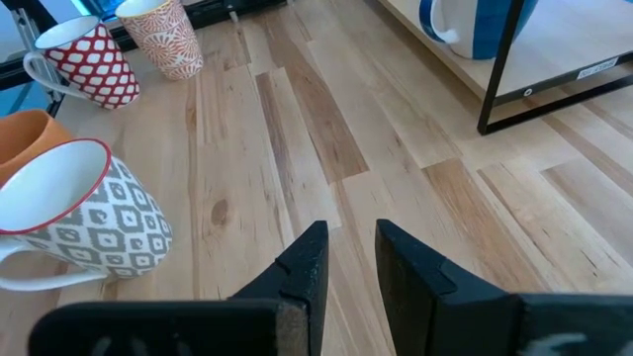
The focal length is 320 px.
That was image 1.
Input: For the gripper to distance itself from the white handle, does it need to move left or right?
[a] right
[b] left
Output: a
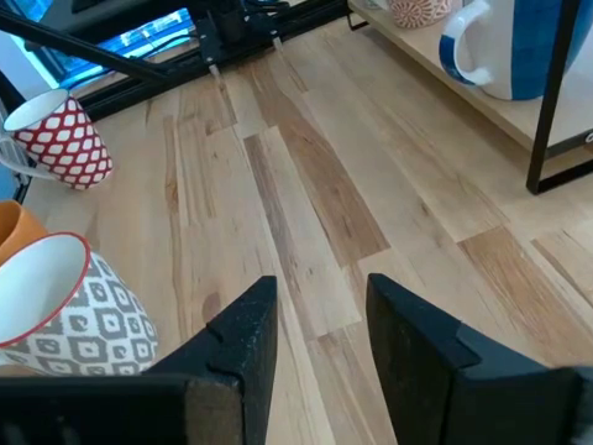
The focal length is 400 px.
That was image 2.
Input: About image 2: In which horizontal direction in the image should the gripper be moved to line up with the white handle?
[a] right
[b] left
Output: a
